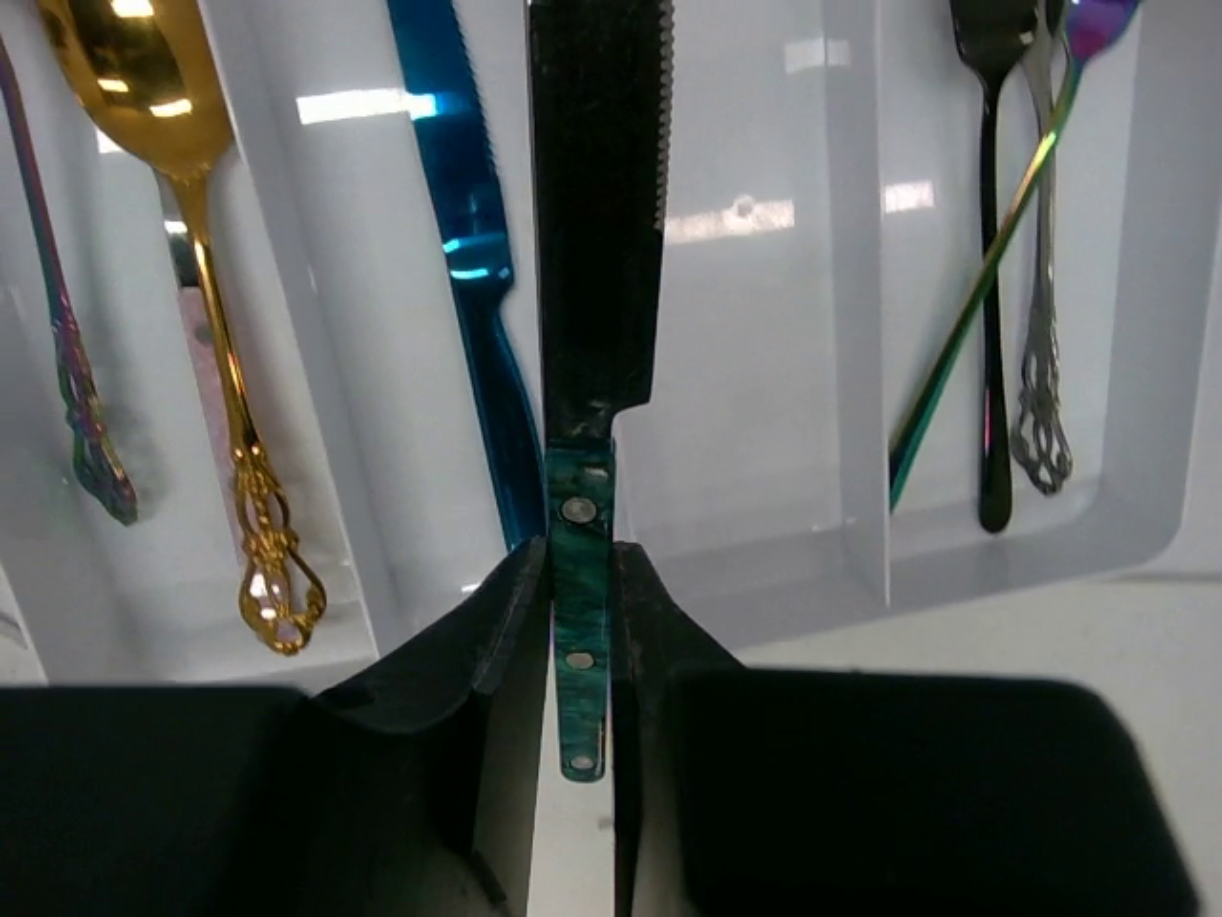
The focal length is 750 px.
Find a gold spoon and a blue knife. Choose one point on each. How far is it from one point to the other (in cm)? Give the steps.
Gold spoon: pixel (138, 65), depth ≈ 17.3 cm
Blue knife: pixel (451, 134), depth ≈ 20.5 cm
Gap in the image plane ≈ 6.7 cm
Depth gap = 20.5 − 17.3 = 3.2 cm
Distance = √(gap in the image plane² + depth gap²) = √(6.7² + 3.2²) = 7.4 cm
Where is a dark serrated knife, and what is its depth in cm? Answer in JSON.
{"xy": [600, 52], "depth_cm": 8.5}
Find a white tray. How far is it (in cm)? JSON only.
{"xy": [825, 249], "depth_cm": 23.3}
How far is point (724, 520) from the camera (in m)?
0.259
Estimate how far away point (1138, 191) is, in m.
0.237
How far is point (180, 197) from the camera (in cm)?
19.6
